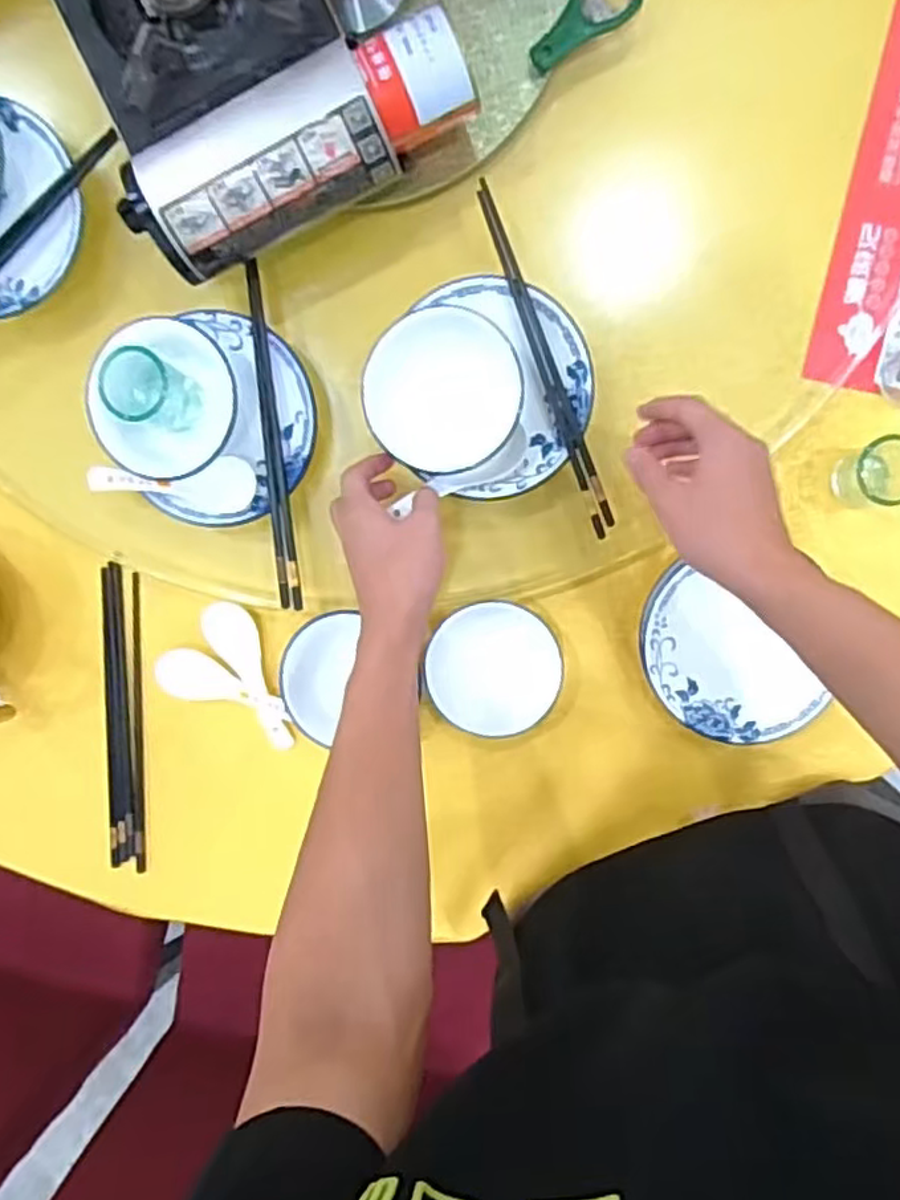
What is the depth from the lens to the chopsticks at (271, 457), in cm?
64.1
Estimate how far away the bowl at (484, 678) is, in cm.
67.5
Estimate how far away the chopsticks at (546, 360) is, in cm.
61.4
